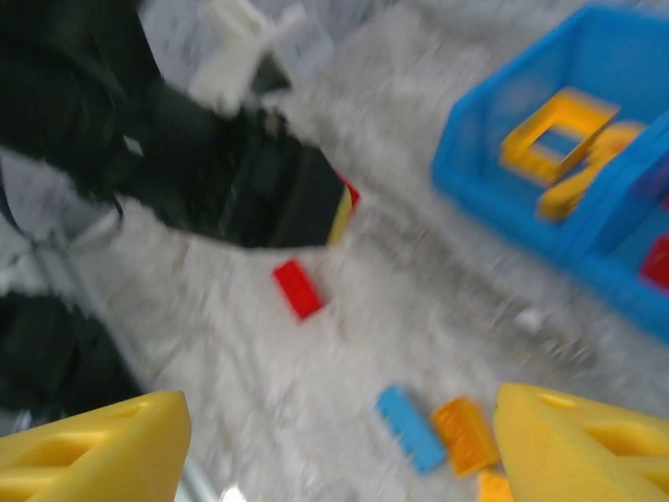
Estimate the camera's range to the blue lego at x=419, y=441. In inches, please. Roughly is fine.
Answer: 12
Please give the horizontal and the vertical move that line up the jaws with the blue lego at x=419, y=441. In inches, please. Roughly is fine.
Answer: right: 2 / down: 7
